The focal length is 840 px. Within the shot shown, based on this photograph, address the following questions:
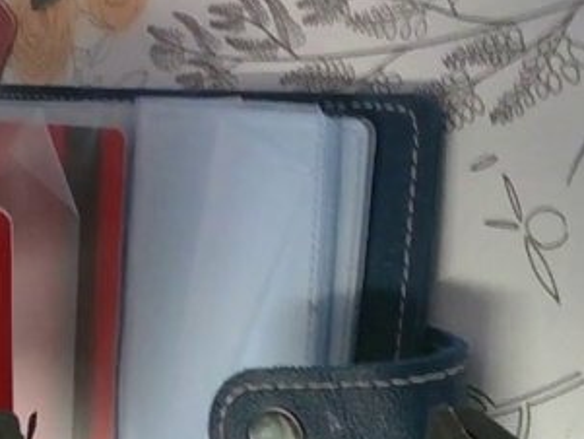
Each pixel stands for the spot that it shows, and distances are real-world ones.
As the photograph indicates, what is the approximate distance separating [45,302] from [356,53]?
10.2 centimetres

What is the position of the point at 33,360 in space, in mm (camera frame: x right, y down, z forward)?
(-66, 35, 209)

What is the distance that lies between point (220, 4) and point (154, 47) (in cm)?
2.5

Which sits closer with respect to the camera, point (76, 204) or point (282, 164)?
point (282, 164)

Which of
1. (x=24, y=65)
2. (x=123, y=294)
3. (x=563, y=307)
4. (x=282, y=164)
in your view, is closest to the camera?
(x=563, y=307)

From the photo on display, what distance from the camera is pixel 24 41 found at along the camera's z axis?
0.795ft

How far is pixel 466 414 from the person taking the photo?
0.09m

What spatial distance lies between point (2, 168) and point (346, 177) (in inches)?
3.86

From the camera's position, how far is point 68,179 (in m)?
0.20

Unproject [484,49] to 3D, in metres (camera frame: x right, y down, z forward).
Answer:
(0.032, -0.029, 0.141)

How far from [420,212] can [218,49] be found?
6.5 cm

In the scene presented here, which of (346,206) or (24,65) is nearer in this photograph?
(346,206)

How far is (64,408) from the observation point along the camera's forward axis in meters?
0.21

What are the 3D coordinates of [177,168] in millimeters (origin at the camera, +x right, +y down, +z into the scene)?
(-25, -11, 180)

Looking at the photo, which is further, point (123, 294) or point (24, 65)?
point (24, 65)

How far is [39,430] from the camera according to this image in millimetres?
211

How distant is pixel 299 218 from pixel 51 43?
114 mm

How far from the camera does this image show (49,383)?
0.682 feet

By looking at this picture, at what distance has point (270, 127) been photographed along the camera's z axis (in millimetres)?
161

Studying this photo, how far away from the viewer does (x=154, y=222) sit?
0.19m

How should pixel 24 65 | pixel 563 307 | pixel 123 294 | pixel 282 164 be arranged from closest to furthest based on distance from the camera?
pixel 563 307 → pixel 282 164 → pixel 123 294 → pixel 24 65

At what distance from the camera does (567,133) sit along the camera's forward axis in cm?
13.3
